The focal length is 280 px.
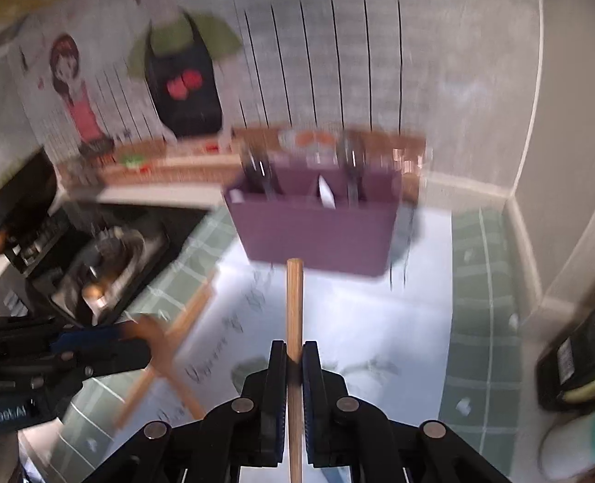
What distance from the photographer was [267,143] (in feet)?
1.462

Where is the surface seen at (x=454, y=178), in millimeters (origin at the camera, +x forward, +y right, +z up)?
(360, 226, 97)

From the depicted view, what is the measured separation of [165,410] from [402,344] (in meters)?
0.249

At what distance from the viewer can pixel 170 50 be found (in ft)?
1.193

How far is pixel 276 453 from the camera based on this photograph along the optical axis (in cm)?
5.9

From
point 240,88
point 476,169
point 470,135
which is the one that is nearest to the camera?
point 470,135

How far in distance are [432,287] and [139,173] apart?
65.1 cm

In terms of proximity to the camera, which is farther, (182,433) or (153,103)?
(153,103)

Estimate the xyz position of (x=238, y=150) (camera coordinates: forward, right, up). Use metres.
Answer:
(0.477, -0.103, 0.163)

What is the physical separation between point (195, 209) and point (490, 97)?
48.9cm

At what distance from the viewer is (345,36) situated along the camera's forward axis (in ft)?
0.940

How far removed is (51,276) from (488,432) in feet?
2.051

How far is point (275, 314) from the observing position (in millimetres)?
303

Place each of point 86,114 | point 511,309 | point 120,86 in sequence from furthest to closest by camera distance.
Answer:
point 86,114 → point 120,86 → point 511,309

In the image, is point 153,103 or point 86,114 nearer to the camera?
point 153,103

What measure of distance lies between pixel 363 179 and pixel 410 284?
13.2cm

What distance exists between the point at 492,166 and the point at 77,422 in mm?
627

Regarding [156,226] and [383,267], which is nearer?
[383,267]

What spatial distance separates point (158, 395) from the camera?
0.235 m

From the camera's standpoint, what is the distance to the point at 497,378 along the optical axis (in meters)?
0.198

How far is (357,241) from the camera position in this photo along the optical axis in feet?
0.932

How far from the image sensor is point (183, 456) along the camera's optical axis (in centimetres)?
5.4

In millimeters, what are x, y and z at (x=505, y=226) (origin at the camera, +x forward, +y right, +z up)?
(320, 291, 30)
